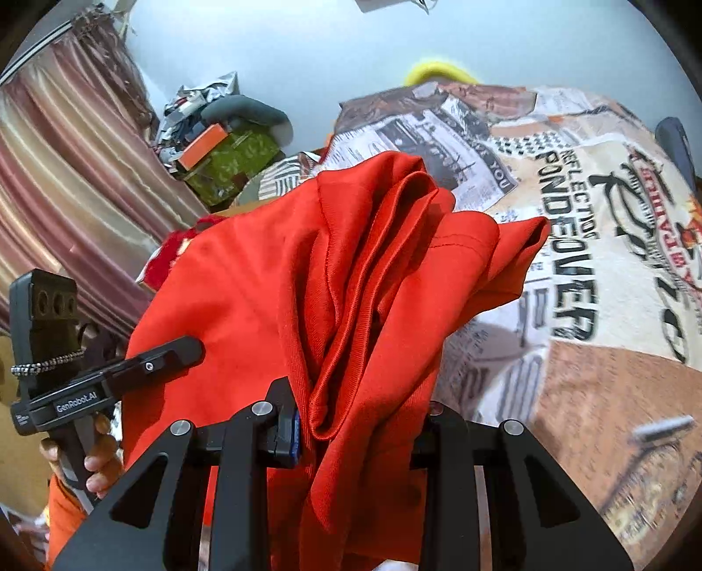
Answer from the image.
How far away does pixel column 429, row 202 sit from the point where this was shot (m)?
0.099

Pixel column 306, row 271 is how far from the camera (m)?
0.095

Please report how much more distance separates the camera from pixel column 250, row 160 than from pixel column 488, row 152. I need it in m.
0.934

Pixel column 324, row 421 — depth (m)?
0.078

Please report the distance between the lens and pixel column 311, row 134. I need it in m.
1.327

Tell me if pixel column 270, row 266 is beyond 0.074m from the camera. Reply YES or NO.
YES

